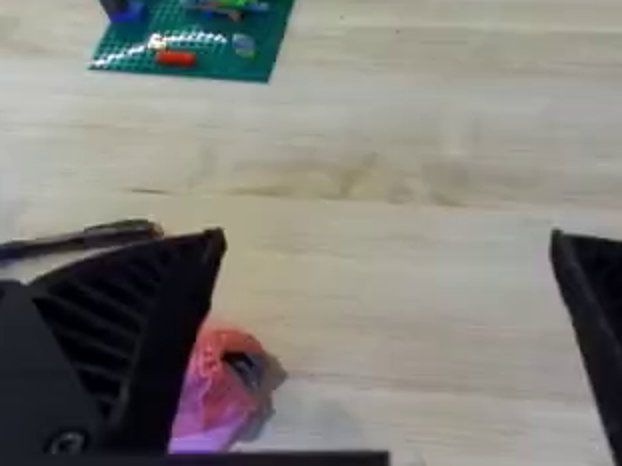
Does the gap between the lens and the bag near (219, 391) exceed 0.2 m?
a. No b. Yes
b
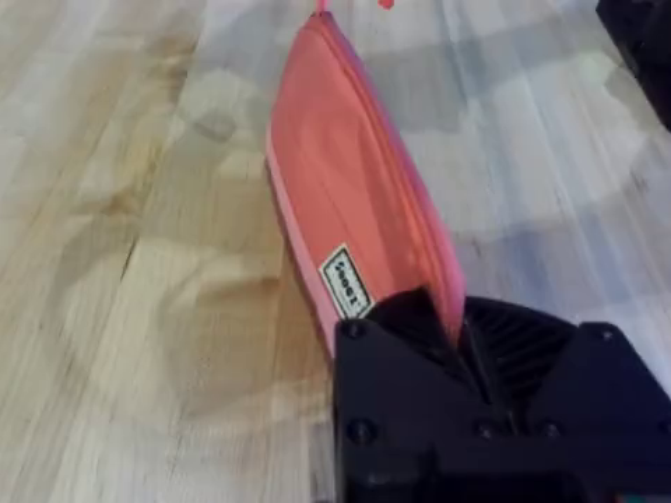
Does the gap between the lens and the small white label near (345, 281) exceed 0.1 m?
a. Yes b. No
a
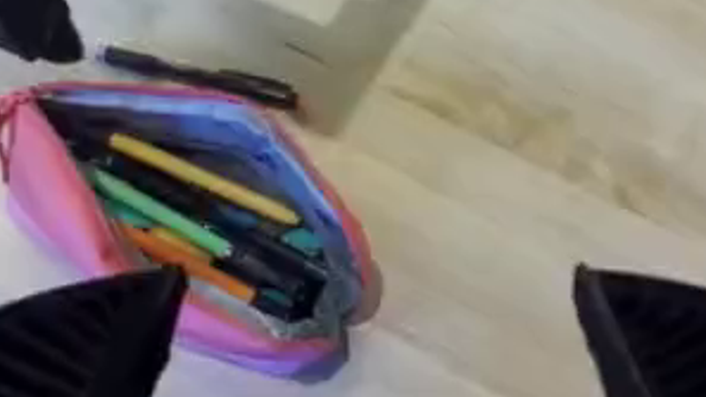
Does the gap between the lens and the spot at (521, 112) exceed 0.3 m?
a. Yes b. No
a
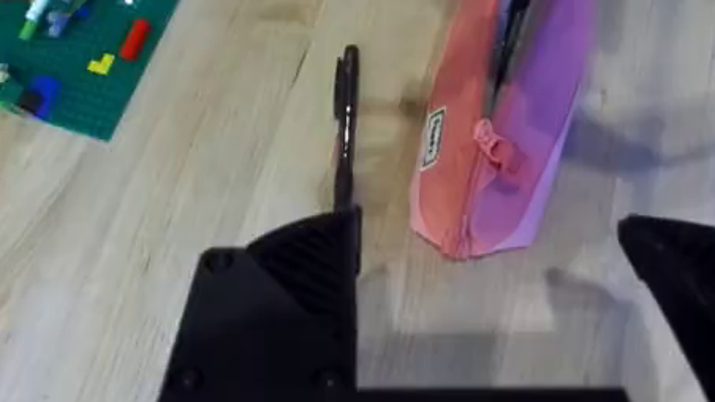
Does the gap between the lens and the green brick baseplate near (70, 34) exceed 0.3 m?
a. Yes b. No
a
